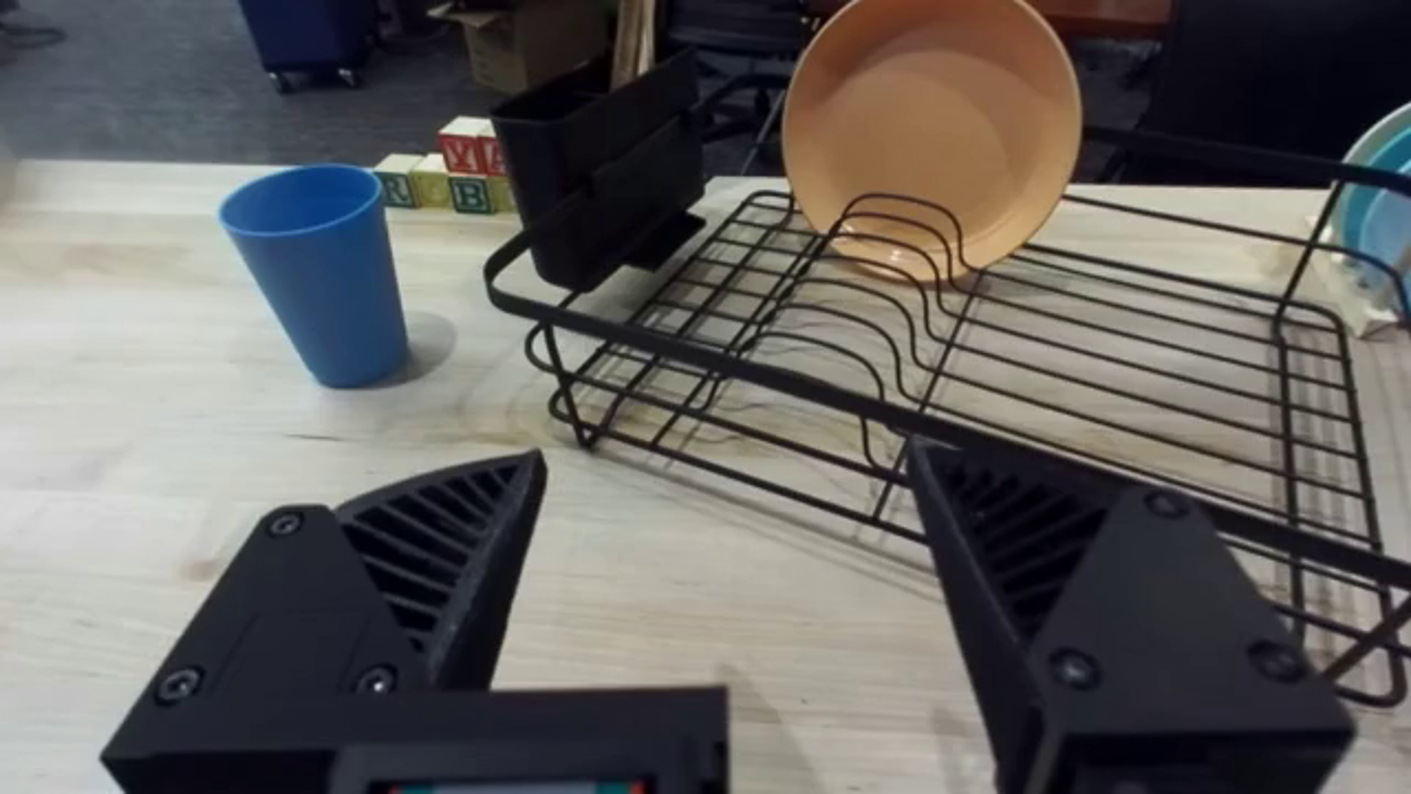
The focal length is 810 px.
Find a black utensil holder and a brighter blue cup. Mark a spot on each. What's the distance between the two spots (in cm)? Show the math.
Black utensil holder: pixel (589, 164), depth ≈ 42.1 cm
Brighter blue cup: pixel (325, 270), depth ≈ 39.4 cm
Gap in the image plane ≈ 13.8 cm
Depth gap = 42.1 − 39.4 = 2.7 cm
Total distance = √(gap in the image plane² + depth gap²) = √(13.8² + 2.7²) = 14.1 cm
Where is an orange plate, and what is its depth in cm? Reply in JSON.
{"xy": [933, 129], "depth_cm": 49.8}
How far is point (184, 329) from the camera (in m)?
0.497
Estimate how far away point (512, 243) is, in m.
0.382
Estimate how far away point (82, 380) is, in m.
0.459
